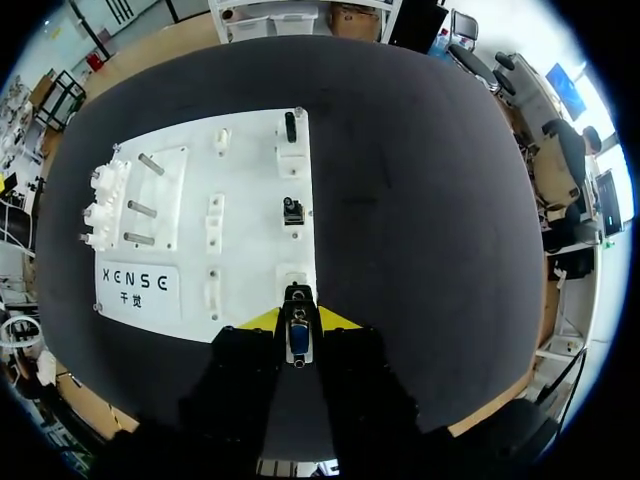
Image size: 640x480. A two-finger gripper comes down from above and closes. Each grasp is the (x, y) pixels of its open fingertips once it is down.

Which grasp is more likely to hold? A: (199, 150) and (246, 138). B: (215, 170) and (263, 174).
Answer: A

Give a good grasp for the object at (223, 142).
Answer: [[210, 142], [237, 145]]

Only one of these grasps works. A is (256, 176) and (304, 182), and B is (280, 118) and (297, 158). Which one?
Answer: B

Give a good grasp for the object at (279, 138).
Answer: [[267, 144], [314, 138]]

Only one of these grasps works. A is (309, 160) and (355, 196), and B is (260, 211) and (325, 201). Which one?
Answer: B

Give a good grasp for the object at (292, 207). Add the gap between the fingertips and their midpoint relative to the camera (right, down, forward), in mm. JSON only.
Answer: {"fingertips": [[271, 217], [316, 214]], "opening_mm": 40, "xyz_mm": [-13, -16, 190]}

